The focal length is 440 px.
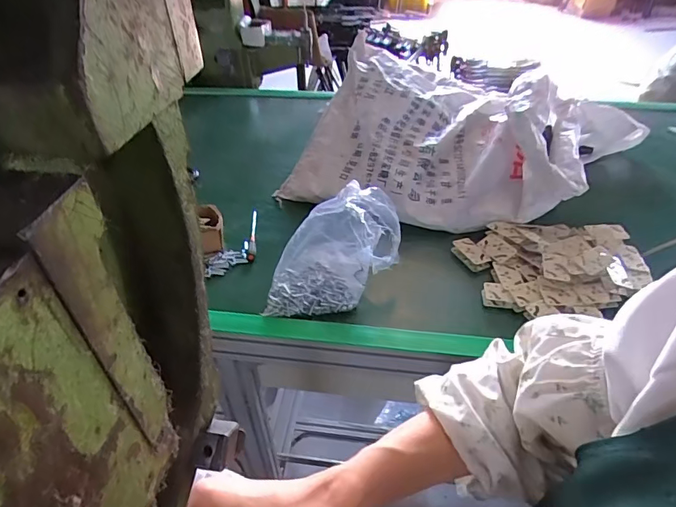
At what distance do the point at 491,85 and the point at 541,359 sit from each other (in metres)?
2.098

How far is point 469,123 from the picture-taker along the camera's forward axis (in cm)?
105.0

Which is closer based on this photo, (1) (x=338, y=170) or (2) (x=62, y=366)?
(2) (x=62, y=366)

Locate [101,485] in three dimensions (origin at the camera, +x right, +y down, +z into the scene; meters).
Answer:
(-0.075, 0.073, 0.138)

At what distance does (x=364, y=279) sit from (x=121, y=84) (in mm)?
597

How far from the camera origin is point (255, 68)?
1.944m

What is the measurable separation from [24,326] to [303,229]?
651mm

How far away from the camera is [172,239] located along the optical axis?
0.631 feet

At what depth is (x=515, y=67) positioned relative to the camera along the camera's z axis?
7.453 feet

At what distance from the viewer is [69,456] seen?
12.3 cm

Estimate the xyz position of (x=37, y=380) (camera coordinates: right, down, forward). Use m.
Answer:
(-0.076, 0.032, 0.109)

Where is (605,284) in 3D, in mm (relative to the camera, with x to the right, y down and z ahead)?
(489, 57, 794)

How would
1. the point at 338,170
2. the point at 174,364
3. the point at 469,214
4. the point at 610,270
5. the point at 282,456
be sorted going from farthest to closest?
the point at 282,456
the point at 338,170
the point at 469,214
the point at 610,270
the point at 174,364

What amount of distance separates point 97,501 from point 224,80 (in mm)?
2259

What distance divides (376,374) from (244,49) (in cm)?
162.5

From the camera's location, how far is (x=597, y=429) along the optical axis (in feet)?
0.946

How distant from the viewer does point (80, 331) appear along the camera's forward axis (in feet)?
0.406

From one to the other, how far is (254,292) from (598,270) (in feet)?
2.036

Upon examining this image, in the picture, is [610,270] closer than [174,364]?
No

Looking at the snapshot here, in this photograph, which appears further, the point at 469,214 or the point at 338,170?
the point at 338,170

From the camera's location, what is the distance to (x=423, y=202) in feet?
3.085

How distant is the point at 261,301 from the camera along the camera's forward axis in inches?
30.54

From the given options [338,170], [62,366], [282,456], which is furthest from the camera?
[282,456]
